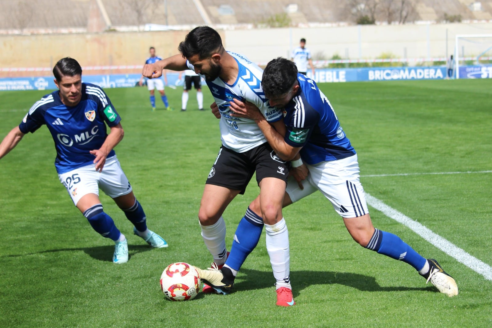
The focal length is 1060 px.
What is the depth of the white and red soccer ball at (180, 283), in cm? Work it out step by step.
Edges: (159, 282), (200, 282)
Physical span ≈ 31.3 cm
Span in pixels = 200 - 159 = 41 px
Depth = focal length * physical span / span in pixels = 1060 * 31.3 / 41 = 809.2 cm
